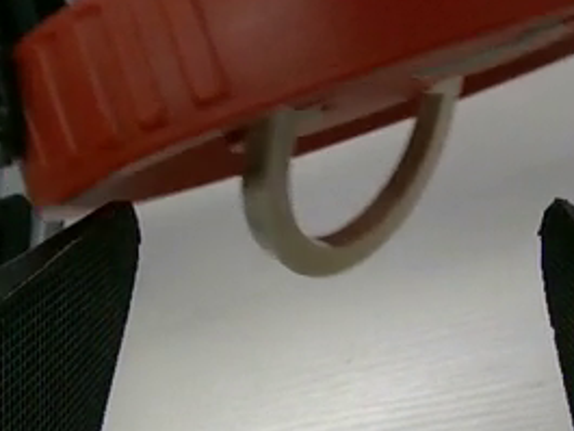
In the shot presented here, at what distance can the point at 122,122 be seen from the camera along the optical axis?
0.095 metres

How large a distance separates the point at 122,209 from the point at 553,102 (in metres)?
0.387

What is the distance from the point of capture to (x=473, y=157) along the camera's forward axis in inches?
19.08

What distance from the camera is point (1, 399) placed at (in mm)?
99

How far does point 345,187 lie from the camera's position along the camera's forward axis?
508 millimetres

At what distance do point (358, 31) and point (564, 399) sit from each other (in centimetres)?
35.2

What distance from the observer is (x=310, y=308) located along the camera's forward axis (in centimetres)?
47.6

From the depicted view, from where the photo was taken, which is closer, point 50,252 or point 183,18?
point 183,18

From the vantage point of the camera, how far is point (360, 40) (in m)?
0.085

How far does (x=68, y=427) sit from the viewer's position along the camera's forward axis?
12.2cm

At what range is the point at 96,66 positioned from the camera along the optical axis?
0.315 ft

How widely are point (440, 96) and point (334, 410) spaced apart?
1.021 ft

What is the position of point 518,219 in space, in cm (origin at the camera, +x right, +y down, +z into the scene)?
(12.5, 0.2, 45.3)

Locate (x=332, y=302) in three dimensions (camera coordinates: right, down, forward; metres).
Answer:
(0.026, 0.046, 0.472)

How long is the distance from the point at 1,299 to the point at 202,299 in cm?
40.3

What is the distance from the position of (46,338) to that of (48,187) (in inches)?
0.77

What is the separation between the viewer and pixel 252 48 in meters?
0.087

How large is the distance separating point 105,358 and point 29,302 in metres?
0.034

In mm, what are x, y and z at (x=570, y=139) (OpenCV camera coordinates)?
(160, -42, 466)
